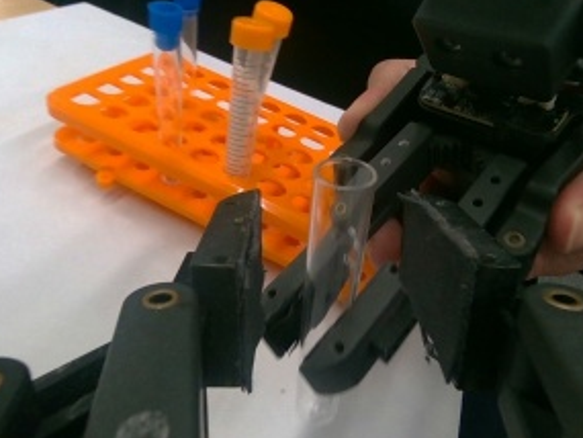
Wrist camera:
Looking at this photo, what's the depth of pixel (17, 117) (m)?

0.33 meters

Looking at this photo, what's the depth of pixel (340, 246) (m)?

0.12 meters

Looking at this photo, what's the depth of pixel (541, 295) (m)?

0.07 meters

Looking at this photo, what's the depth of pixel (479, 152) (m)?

0.16 meters

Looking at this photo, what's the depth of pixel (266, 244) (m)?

0.26 meters

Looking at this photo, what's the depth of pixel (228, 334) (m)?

0.08 meters

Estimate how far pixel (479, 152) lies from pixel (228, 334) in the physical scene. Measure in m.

0.12 meters

